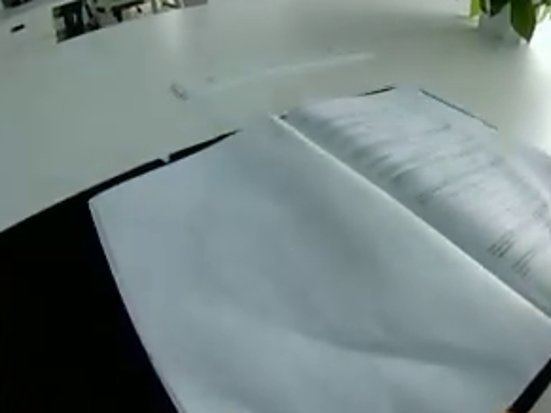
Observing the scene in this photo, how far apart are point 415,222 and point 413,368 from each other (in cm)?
10.6

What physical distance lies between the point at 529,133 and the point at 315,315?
340 mm

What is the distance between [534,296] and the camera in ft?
0.64

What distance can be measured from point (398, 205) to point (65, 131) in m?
0.38

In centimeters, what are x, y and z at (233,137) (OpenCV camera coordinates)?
(-3.8, -6.1, 35.3)

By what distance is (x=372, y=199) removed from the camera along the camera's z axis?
0.888ft

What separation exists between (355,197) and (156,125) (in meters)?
0.23

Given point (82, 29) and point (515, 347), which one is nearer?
point (515, 347)

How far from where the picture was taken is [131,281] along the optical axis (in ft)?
0.78

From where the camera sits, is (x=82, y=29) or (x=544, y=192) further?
(x=82, y=29)

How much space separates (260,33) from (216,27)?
0.11 meters

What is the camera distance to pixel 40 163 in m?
0.36

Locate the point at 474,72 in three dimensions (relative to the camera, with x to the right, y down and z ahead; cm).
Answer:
(29.1, -21.1, 53.0)

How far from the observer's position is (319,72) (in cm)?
49.9

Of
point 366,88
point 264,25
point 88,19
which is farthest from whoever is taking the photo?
point 88,19

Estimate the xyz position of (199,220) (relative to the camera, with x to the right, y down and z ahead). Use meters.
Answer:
(-0.053, 0.009, 0.274)

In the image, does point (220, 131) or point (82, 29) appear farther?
point (82, 29)

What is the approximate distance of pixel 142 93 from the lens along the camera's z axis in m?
0.48

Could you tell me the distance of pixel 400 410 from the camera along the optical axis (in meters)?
0.16

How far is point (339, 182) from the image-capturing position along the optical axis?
28.8cm

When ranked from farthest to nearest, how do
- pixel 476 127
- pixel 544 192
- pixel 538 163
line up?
pixel 476 127 → pixel 538 163 → pixel 544 192

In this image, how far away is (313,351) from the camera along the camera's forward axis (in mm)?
190

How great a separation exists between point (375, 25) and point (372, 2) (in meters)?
0.31
